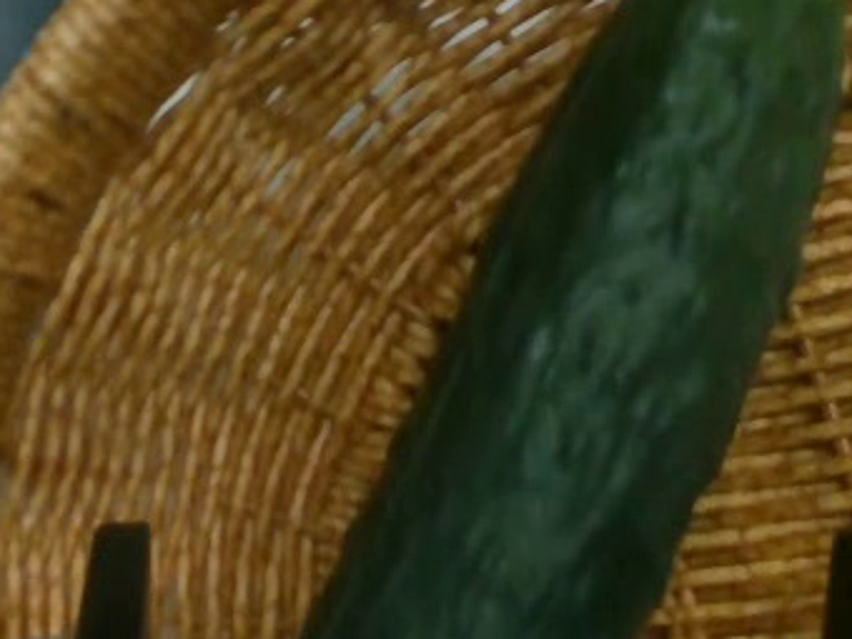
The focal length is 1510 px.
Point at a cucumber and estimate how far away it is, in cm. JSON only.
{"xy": [610, 347], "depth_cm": 18.6}
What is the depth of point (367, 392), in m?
0.239
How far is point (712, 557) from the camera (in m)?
0.221
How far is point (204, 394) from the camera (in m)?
0.237
